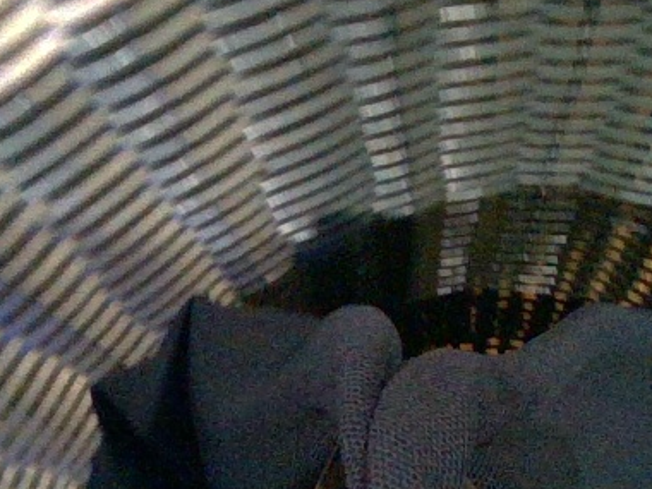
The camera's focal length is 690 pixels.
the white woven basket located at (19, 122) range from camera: 16.7cm.
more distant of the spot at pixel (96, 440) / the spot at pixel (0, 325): The spot at pixel (96, 440).
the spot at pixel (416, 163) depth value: 25.2cm.
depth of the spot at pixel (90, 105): 17.6cm.
